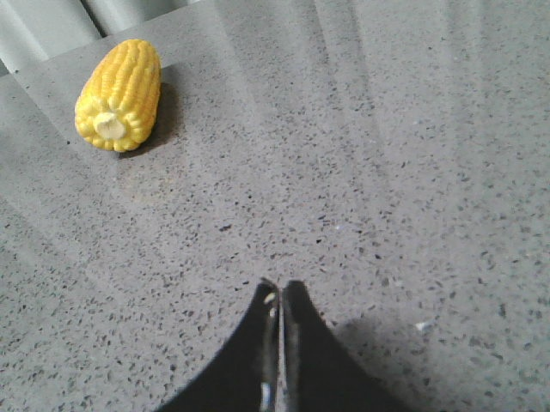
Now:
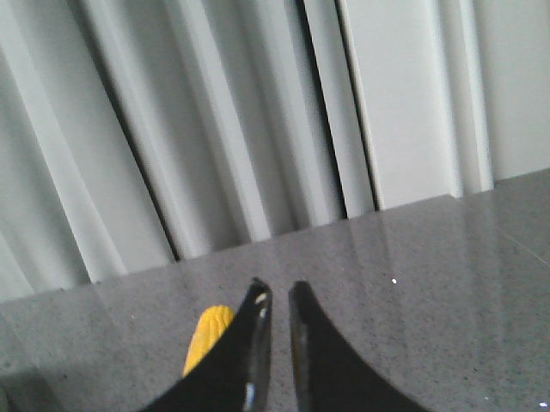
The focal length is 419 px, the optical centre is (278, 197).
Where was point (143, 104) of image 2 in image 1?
out of view
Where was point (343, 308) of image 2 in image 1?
[287, 30]
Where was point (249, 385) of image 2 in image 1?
on the gripper
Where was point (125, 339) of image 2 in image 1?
[41, 106]
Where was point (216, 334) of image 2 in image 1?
[125, 54]
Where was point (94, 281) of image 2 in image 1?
[12, 71]
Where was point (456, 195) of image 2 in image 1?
out of view
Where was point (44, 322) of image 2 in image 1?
out of view
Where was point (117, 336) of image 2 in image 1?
[33, 105]
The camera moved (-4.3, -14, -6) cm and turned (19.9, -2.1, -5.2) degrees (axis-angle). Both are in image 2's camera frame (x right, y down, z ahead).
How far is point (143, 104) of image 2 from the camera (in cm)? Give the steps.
In image 1: out of view, so can't triangulate
Depth by eye ≈ 65.2 cm
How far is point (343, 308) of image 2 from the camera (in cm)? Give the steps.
In image 1: (287, 30)
Lens distortion: small
With the camera's turn undone = (287, 30) rotated by (-19.9, 2.1, 5.2) degrees = (309, 185)
Disparity in y = 185 - 308 = -123 px
Pixels from centre = 185 - 197 = -12 px
Depth = (focal length × move down - pixels from centre × move ahead) / disparity = (419 × (-14) - (-12) × (-6)) / (-123) = (-5866 - 72) / (-123) = -5938 / (-123) = 48.3 cm
